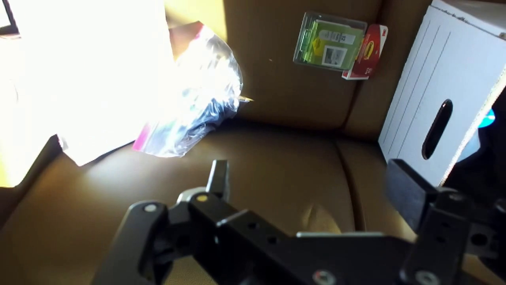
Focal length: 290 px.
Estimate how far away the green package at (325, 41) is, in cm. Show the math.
True size ≈ 12.4 cm
Opposite edges: (298, 36), (360, 48)
Size in pixels = √((360 - 298)² + (48 - 36)²) = 63 px
Distance from the camera = focal length × true size / size in pixels = 290 × 12.4 / 63 = 57.1 cm
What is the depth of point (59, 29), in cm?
41.5
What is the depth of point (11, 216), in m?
0.45
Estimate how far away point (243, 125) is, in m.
0.69
